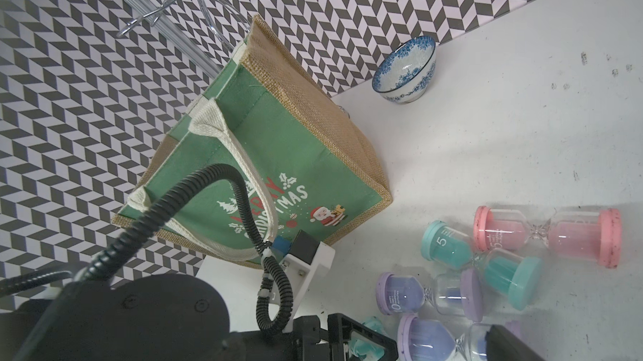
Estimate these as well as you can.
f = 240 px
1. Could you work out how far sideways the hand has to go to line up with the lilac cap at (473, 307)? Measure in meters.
0.108m right.
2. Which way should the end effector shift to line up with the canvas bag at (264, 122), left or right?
Left.
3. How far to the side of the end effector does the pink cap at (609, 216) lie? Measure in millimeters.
198mm right.
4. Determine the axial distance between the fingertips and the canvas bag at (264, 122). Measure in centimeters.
Roughly 19.2cm.
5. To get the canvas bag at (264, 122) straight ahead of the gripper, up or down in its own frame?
Up.
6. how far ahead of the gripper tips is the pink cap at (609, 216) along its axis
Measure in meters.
Roughly 0.100m.
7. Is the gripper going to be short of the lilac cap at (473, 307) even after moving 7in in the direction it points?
No.
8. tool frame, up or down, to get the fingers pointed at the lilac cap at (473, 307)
Down.
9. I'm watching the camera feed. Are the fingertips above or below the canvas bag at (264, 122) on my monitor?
Below.
